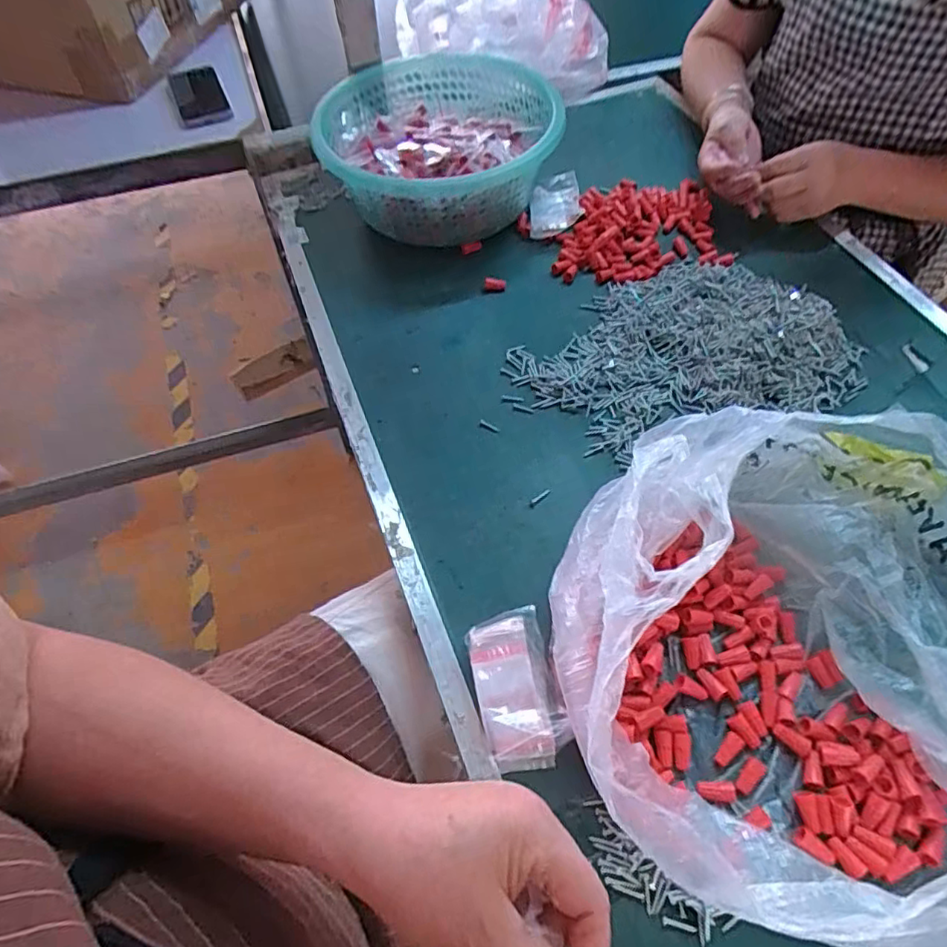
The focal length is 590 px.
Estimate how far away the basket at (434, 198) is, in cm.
71.2
